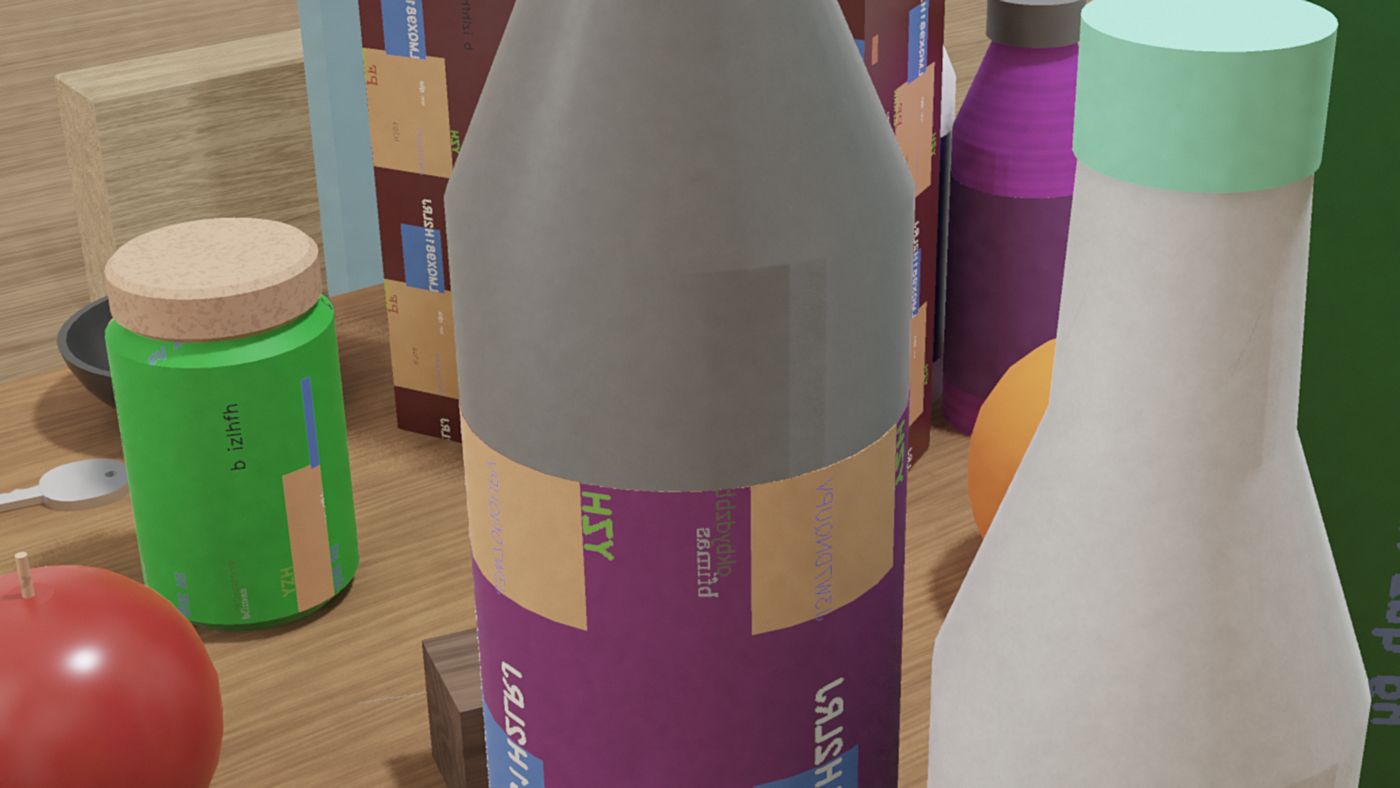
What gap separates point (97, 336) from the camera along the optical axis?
68.6cm

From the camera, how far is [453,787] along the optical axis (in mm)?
479

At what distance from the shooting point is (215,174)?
2365mm

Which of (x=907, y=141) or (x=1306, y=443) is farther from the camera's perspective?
(x=907, y=141)

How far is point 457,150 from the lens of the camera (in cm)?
60.6

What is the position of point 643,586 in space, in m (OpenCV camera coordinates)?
(-0.009, 0.030, 0.313)

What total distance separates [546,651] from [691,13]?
107mm

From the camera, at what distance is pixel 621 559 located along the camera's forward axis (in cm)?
31.1

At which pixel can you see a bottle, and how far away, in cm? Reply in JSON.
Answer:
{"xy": [1009, 199], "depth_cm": 61.0}

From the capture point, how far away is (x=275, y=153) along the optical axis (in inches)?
94.54

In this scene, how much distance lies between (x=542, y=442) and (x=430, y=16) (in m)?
0.311

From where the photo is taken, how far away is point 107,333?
530 mm

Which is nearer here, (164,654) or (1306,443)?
(1306,443)

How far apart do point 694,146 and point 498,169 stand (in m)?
0.032

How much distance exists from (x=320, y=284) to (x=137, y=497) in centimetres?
7.7

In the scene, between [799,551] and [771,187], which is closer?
[771,187]

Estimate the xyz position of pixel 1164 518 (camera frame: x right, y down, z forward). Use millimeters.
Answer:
(58, 16, 250)

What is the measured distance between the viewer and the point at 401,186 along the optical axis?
62.1 centimetres

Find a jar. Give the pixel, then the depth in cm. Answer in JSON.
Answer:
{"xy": [232, 421], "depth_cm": 51.9}
